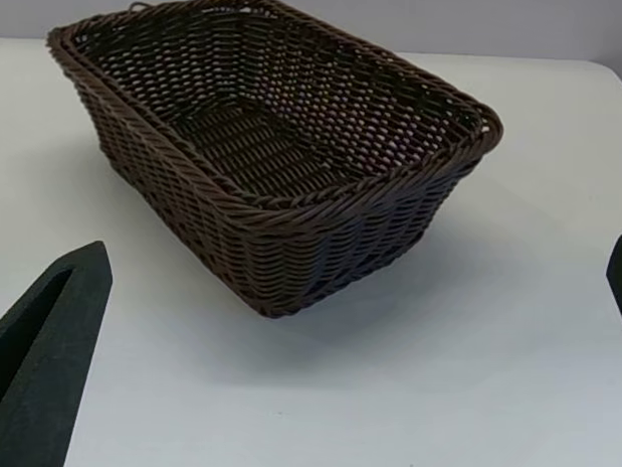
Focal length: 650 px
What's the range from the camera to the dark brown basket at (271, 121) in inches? 21.8
